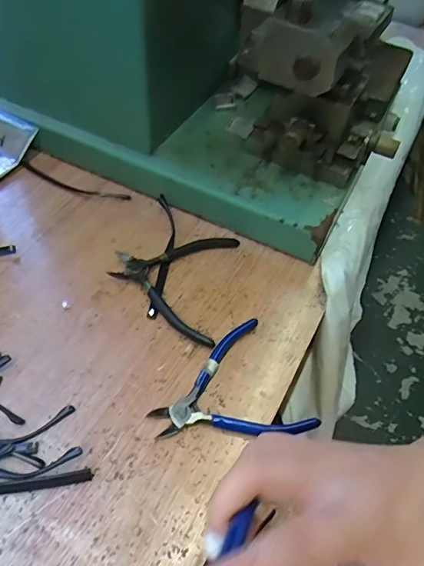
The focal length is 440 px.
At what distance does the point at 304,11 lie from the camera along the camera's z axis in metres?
0.34

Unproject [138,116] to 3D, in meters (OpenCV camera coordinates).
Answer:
(-0.071, -0.162, 0.431)

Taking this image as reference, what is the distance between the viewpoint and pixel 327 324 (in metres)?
0.41

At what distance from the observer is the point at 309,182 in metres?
0.45

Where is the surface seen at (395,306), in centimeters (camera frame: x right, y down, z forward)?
(57.0, 7.3, 137.2)

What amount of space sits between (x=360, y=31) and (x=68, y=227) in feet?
1.03

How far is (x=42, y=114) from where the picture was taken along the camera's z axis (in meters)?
0.48

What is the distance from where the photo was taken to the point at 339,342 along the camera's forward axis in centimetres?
42.9

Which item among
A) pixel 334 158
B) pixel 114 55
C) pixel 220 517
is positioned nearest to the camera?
pixel 220 517

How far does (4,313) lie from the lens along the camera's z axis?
1.257 ft

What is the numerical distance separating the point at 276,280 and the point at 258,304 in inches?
1.41

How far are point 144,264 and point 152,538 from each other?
22.2cm

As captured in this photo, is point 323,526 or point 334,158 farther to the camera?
point 334,158

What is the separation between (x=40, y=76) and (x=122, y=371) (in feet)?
1.01

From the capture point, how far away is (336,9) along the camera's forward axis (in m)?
0.37

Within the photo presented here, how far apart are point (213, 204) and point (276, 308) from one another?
12.5 cm

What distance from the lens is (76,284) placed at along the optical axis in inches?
15.81

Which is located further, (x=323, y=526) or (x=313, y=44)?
(x=313, y=44)

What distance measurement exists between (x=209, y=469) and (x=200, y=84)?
0.41m

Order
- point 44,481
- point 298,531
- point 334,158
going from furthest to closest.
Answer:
point 334,158
point 44,481
point 298,531

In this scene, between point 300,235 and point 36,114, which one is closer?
point 300,235

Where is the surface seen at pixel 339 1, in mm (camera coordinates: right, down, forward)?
(107, -235, 370)

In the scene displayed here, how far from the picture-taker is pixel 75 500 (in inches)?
11.86
